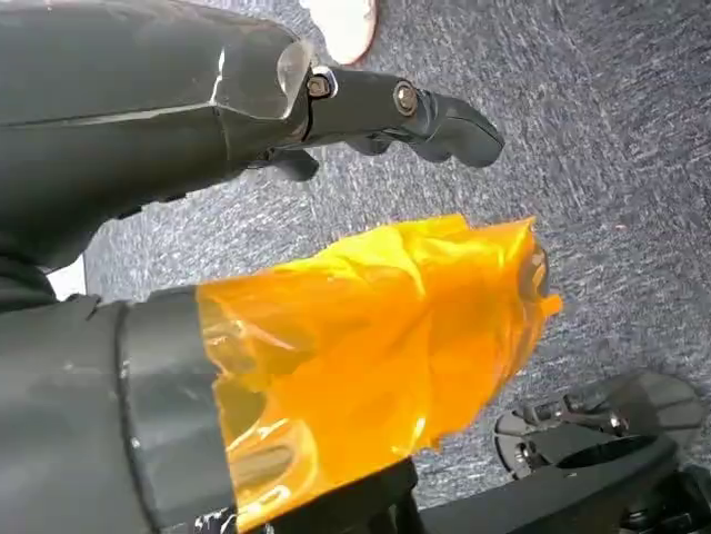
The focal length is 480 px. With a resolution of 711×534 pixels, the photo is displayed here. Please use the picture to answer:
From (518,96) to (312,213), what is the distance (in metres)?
0.362

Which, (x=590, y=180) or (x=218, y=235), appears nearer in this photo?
(x=590, y=180)

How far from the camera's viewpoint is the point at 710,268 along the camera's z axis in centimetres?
46.7

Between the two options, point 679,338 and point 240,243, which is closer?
point 679,338

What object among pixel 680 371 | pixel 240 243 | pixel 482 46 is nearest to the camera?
pixel 680 371

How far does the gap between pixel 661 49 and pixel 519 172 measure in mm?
201

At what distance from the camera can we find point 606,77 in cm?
54.4

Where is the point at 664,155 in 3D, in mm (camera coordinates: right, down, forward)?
(339, -122, 500)

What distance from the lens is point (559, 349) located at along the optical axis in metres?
0.547

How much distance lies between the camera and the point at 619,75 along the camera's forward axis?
536 millimetres

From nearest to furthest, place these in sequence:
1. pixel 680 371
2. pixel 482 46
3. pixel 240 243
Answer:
pixel 680 371 → pixel 482 46 → pixel 240 243

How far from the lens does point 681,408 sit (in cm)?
46.0

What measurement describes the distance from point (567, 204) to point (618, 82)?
15.0 cm

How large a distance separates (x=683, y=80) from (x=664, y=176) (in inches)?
4.19

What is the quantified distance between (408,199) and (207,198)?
1.504 feet

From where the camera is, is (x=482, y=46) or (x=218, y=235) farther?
(x=218, y=235)

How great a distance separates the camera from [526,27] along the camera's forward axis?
60.6 cm

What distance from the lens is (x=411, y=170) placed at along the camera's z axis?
689 millimetres

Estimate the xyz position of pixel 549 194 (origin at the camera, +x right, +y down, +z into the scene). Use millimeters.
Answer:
(238, -89, 571)

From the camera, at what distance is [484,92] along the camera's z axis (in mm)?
631

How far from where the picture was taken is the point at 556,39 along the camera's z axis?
582mm

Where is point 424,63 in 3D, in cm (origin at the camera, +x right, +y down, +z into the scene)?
(10.2, -29.6, 68.9)

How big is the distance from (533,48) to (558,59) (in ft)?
0.123
